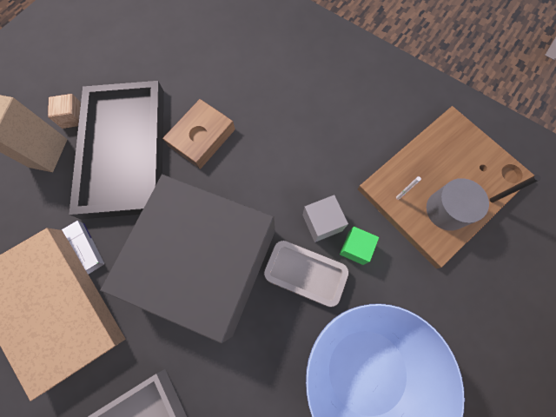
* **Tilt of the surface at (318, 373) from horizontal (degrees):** 54
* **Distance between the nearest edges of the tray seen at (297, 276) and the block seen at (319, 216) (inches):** 0.5
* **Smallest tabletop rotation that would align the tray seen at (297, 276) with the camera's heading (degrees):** 66
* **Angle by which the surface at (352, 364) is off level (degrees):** 0
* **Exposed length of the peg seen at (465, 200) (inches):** 1.4
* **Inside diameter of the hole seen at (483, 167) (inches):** 0.3
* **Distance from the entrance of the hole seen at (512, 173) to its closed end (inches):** 0.3
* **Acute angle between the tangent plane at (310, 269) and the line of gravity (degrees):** 90
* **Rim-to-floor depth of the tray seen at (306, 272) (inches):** 0.3
